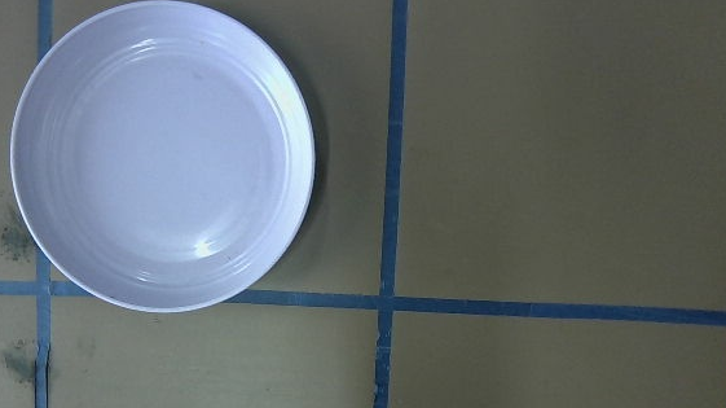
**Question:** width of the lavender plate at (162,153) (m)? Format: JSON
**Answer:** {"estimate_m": 0.200}

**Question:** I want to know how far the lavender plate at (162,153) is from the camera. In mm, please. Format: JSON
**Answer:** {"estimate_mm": 409}

